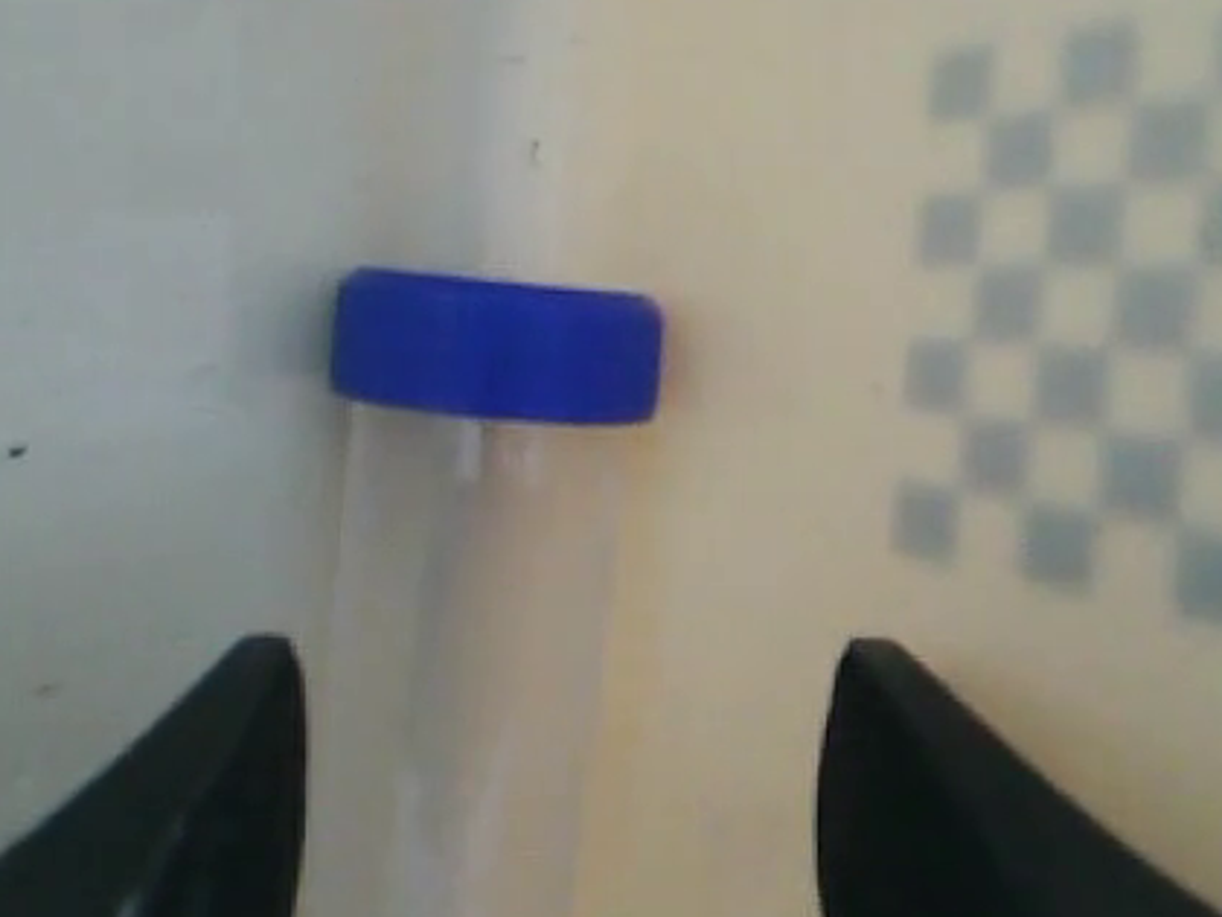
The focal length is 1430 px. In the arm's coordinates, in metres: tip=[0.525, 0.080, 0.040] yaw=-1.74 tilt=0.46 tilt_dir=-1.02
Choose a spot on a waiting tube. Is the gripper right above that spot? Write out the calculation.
Waiting tube: pixel (496, 347)
Where the gripper would land: (466, 647)
Error right in the picture ≈ -0.003 m
Error up in the picture ≈ 0.032 m
Picture right, in the arm's axes = (cos(yaw), sin(yaw)) = (cos(-1.74), sin(-1.74)) = (-0.168, -0.986)
Picture up, in the arm's axes = (-sin(yaw), cos(yaw)) = (0.986, -0.168)
Move = error right · picture right + error up · picture up = -0.003 · (-0.168, -0.986) + 0.032 · (0.986, -0.168) = (0.032, -0.002) m
New position = tip + move = (0.525, 0.080) + (0.032, -0.002) = (0.557, 0.078) m
Distance to move = √(0.032² + (-0.002)²) = 0.032 m
Lined up (within 0.02 m)? 0.032 ≥ 0.02, so no
